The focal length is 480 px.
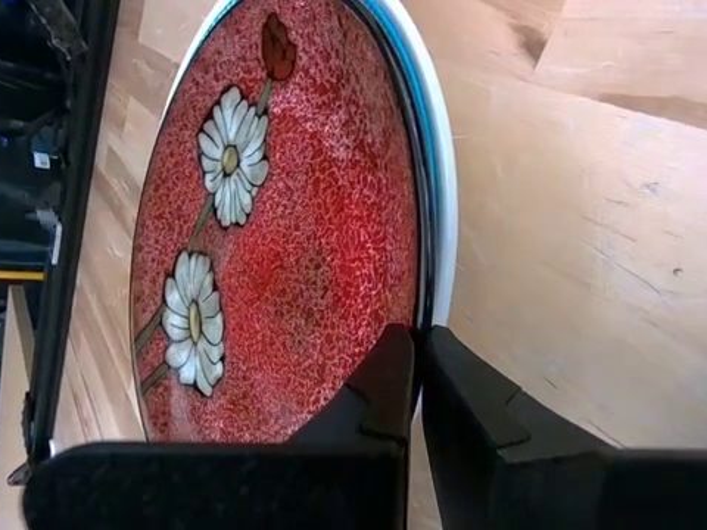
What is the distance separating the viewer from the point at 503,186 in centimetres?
15.5

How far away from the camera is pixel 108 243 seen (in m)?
0.460

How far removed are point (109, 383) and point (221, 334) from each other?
0.984 ft

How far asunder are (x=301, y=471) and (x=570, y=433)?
0.133 feet

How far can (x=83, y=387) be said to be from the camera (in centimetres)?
50.5

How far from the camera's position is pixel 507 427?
0.201 ft

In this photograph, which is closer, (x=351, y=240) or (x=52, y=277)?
(x=351, y=240)

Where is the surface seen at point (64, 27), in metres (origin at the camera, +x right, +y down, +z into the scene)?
(-0.272, -0.223, 0.449)

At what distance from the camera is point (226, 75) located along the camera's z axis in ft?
0.663

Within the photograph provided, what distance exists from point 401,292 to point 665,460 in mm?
97

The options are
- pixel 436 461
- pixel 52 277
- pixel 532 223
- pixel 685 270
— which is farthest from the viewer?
pixel 52 277

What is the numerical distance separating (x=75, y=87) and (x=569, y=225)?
51.9 cm

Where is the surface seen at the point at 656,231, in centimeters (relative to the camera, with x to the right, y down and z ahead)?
(7.9, -0.9, 12.2)

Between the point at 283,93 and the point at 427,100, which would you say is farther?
the point at 283,93

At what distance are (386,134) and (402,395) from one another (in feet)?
0.287

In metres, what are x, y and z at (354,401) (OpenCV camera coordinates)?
(0.000, 0.020, 0.070)

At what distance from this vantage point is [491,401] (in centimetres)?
6.9

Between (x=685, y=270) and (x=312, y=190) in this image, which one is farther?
(x=312, y=190)

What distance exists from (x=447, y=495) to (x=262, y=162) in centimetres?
14.2

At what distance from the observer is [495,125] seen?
0.520ft

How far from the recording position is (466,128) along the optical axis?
6.57 inches

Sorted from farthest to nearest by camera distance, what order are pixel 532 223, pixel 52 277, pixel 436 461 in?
pixel 52 277 > pixel 532 223 > pixel 436 461

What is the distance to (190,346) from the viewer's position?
0.221 meters
